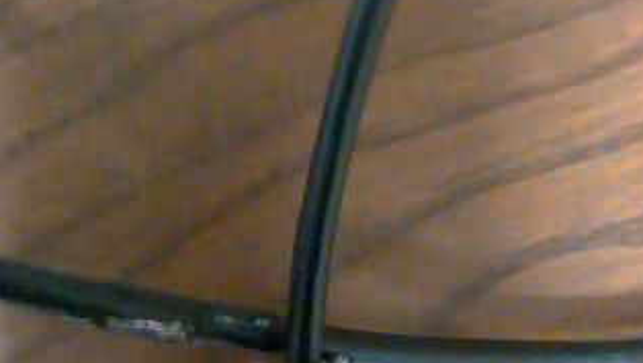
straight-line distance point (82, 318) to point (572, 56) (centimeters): 8.8
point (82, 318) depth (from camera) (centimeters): 9.6
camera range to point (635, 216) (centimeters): 11.4
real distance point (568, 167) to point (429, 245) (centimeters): 2.7
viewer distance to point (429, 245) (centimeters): 10.7
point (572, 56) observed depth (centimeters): 11.2
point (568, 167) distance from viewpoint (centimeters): 11.2
